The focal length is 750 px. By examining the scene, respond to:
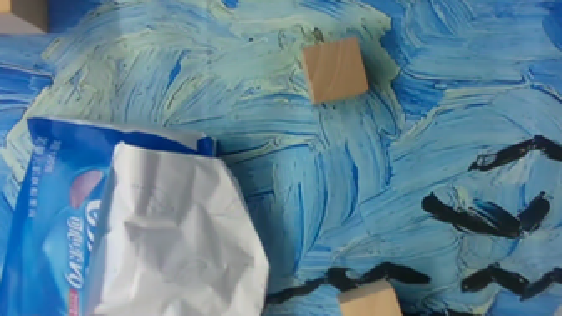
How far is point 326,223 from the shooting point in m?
0.424

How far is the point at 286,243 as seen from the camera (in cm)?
42.3

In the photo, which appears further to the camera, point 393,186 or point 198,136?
point 393,186

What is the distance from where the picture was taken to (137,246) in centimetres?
37.1

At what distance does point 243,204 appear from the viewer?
40.3 cm

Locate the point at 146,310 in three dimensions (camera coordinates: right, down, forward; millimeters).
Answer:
(-68, 77, 380)

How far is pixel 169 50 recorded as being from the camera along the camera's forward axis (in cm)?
42.3

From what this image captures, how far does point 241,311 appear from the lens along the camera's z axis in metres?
0.398

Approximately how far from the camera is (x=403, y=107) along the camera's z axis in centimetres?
42.7

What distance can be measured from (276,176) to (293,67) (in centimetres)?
6.2

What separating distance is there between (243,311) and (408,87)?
0.507 ft

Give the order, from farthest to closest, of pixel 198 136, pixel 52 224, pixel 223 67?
pixel 223 67
pixel 198 136
pixel 52 224

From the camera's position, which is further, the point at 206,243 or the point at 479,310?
the point at 479,310

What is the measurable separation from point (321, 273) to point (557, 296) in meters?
0.134

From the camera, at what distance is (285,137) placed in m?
0.425

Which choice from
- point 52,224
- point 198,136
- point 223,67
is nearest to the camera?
point 52,224

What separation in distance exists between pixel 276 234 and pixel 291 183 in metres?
0.030

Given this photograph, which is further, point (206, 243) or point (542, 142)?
point (542, 142)

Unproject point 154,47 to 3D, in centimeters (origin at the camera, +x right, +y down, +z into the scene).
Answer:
(-7.1, -6.2, 42.2)

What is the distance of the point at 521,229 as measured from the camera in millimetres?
428

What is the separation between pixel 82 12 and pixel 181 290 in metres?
0.165

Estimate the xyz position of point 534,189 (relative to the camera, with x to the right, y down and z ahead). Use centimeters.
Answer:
(14.3, 1.8, 42.8)
